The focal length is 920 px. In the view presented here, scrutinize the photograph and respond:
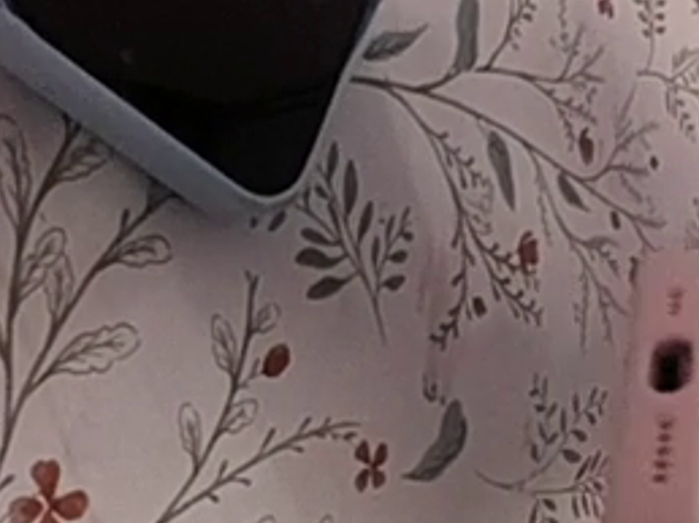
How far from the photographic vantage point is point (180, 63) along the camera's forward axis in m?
0.152

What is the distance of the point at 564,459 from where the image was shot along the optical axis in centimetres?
27.6

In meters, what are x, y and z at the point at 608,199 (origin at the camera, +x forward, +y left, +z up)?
(0.304, -0.087, 0.022)

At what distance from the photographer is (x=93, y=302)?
15.2 cm

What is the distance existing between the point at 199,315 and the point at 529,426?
0.126 metres

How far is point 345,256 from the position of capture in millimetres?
201

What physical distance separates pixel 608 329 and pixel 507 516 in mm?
84

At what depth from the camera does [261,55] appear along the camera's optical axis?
16.6cm

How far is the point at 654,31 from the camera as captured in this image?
343mm

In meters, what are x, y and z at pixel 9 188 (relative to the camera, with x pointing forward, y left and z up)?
(0.141, 0.054, 0.012)

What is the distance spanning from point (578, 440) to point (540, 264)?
0.060 m

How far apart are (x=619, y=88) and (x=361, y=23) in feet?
0.523

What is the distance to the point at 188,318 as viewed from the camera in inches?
6.61

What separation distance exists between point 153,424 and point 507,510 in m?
0.126

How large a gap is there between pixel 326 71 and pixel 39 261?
0.067 meters

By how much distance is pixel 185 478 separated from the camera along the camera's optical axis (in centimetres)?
16.5

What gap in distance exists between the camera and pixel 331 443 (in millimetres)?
196

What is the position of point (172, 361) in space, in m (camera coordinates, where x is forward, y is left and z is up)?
(0.165, 0.032, -0.018)
